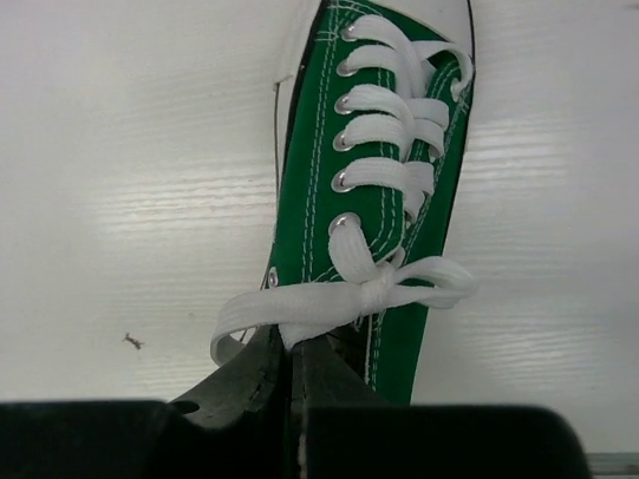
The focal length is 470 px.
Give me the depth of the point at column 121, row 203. 10.7 in
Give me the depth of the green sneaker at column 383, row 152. 6.7 in
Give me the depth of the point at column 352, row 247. 5.9 in
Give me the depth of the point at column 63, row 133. 10.9 in
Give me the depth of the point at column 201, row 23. 10.4 in
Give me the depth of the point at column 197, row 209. 10.4 in
